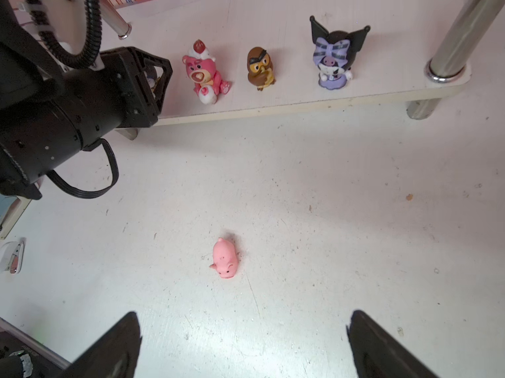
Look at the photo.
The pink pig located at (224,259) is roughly 3.6 centimetres across.
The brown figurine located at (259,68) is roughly 3.0 centimetres across.
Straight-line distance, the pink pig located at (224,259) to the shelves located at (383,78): 26.8 centimetres.
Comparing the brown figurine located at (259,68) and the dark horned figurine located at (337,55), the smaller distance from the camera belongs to the dark horned figurine.
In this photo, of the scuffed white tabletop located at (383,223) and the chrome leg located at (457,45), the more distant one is the scuffed white tabletop.
